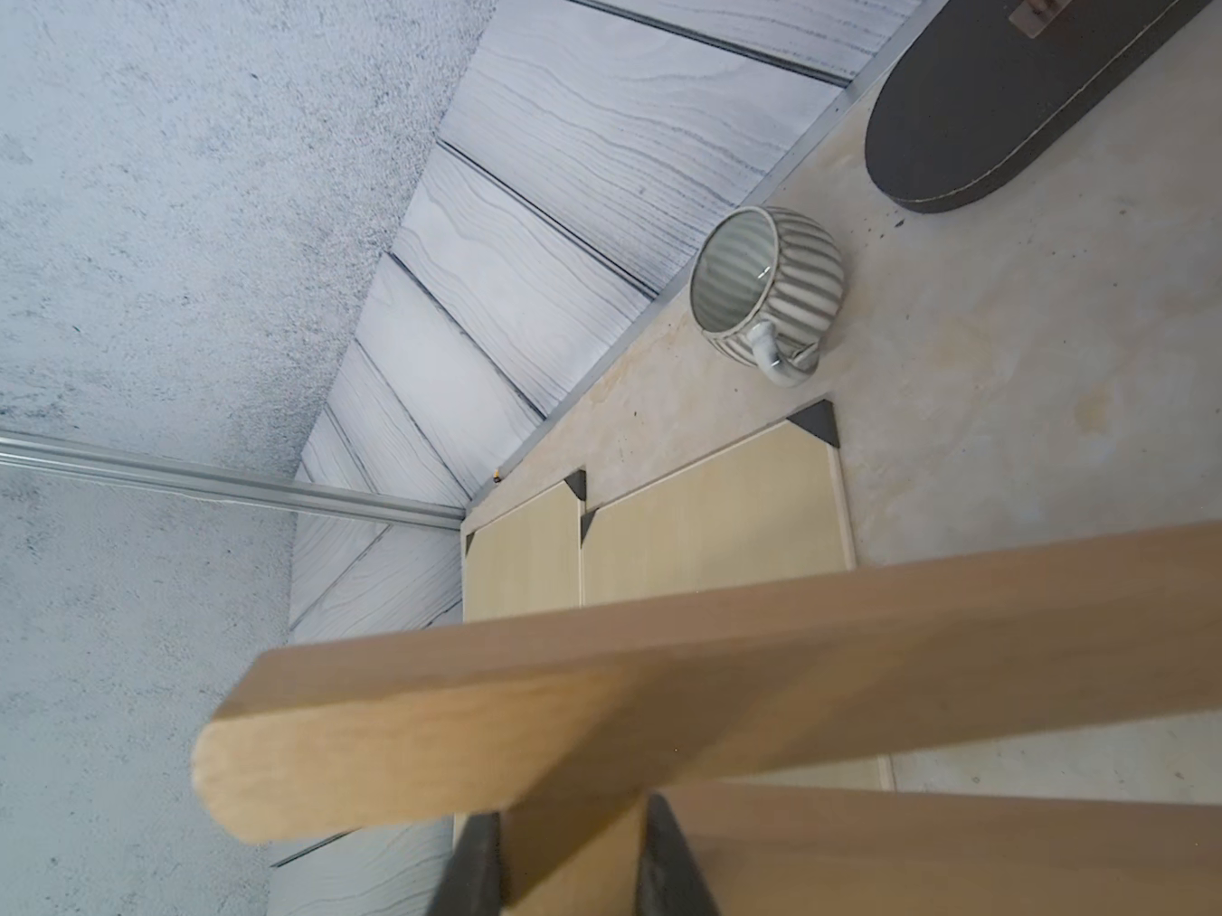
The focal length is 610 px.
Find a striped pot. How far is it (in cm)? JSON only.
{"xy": [770, 274], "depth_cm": 38.2}
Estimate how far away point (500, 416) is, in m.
0.786
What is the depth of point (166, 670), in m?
0.717
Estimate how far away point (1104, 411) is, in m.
0.288
